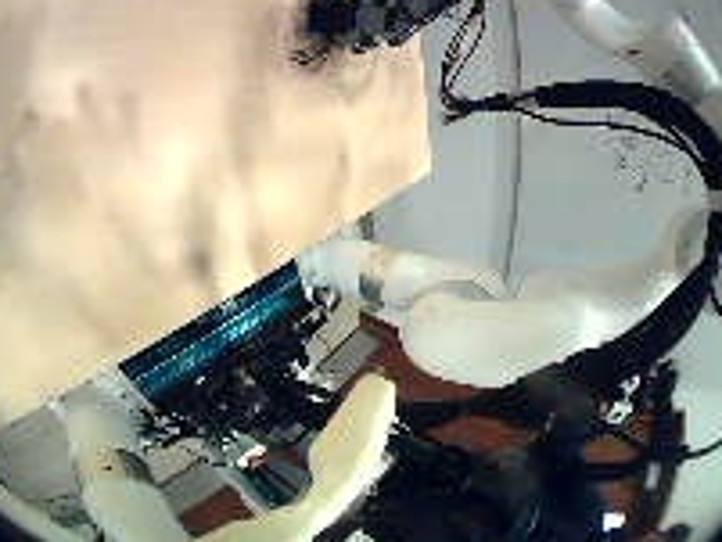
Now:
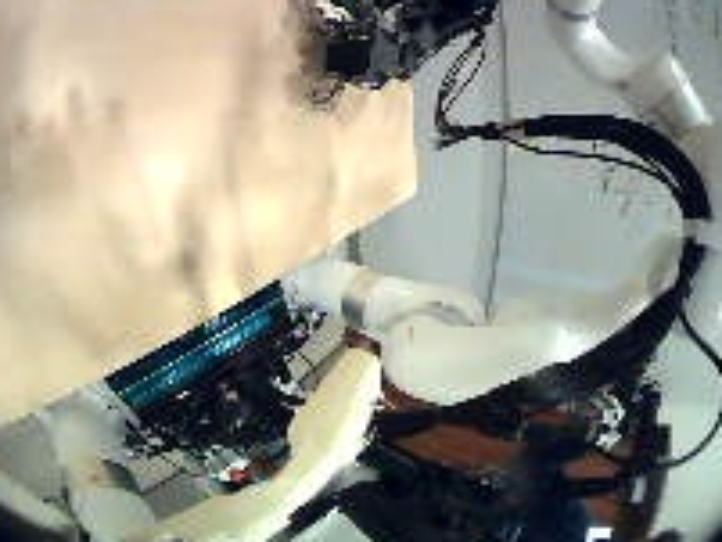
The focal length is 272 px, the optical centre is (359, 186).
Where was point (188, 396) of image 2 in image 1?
[205, 382]
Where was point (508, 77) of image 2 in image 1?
[510, 47]
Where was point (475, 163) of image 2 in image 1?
[488, 136]
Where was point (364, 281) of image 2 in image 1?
[381, 259]
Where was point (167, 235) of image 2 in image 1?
[176, 220]
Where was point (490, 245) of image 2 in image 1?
[504, 221]
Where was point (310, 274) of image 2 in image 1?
[326, 252]
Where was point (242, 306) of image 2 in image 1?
[257, 289]
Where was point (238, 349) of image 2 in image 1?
[256, 332]
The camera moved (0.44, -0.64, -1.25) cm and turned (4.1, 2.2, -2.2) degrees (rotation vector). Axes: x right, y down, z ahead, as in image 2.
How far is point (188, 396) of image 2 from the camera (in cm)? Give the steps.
In image 1: (205, 382)
Lens distortion: too large to triangulate
Depth ~ 32.8 cm
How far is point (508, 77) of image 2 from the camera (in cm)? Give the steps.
In image 1: (510, 47)
Lens distortion: too large to triangulate
Depth ~ 88.4 cm
